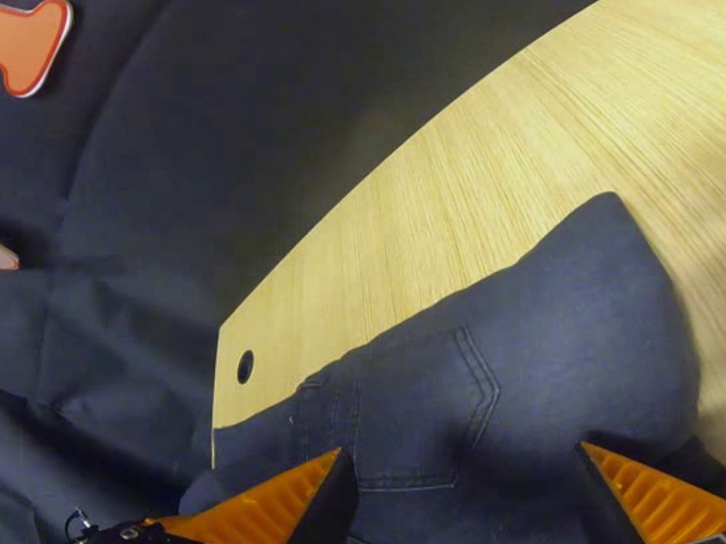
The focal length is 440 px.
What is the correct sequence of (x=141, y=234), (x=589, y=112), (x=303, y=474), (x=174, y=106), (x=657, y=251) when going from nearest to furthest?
(x=303, y=474) → (x=657, y=251) → (x=589, y=112) → (x=174, y=106) → (x=141, y=234)

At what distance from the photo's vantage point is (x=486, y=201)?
12.35 inches

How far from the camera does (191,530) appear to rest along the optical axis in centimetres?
8.6

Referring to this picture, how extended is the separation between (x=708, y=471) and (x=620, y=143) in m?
0.231

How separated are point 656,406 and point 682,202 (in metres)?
0.130

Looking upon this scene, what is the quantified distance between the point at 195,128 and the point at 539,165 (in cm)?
31.6

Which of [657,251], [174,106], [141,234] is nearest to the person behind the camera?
[657,251]

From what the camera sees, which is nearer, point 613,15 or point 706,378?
point 706,378

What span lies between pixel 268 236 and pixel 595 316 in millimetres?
422

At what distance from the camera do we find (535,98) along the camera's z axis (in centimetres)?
31.3

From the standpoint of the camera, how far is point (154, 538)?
7.4 centimetres

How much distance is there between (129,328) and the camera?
0.585m

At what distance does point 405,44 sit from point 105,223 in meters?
0.394

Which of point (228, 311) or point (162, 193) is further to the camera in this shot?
point (228, 311)

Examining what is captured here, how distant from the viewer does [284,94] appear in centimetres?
36.6

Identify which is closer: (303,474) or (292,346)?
(303,474)

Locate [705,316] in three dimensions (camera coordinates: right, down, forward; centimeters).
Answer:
(16.4, 2.5, 15.6)

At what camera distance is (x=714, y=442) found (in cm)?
12.8

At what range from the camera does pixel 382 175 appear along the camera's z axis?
0.453 meters

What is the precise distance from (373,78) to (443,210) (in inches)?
6.50

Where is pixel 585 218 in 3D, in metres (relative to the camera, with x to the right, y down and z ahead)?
(0.127, -0.036, 0.219)

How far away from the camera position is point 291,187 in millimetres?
469

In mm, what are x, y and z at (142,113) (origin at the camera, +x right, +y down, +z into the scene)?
(-217, -165, 338)
